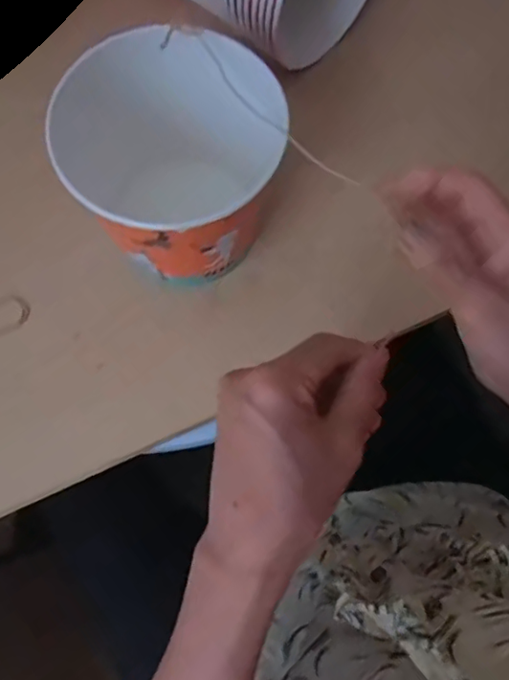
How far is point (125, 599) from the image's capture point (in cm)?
54.3

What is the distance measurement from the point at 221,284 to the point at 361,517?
0.234 metres

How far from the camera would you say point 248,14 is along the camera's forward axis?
1.716 feet

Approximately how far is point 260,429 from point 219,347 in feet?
0.740

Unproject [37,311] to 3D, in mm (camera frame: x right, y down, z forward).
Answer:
(-187, -24, 459)

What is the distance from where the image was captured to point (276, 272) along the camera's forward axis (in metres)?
0.498

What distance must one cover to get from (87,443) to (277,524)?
0.814ft

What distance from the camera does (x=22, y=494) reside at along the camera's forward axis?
0.422 meters

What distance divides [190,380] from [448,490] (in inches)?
10.18

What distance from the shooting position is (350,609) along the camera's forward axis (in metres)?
0.268

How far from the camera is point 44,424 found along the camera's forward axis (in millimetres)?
442

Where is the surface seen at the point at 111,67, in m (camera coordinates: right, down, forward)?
(-0.103, -0.195, 0.381)

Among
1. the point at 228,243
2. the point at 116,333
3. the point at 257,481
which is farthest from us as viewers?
the point at 116,333

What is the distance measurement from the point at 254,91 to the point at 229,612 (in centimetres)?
33.2

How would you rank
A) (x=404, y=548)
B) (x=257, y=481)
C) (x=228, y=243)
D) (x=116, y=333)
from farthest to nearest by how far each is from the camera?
(x=116, y=333), (x=228, y=243), (x=404, y=548), (x=257, y=481)

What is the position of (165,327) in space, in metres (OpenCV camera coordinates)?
(-0.076, -0.011, 0.458)

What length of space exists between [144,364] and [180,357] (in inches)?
1.20

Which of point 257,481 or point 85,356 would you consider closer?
point 257,481

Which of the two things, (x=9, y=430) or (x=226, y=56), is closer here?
(x=226, y=56)

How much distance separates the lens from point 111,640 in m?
0.531

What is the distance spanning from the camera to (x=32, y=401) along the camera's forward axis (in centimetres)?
44.5

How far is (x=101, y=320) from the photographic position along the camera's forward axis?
460mm

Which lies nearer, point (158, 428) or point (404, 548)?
point (404, 548)
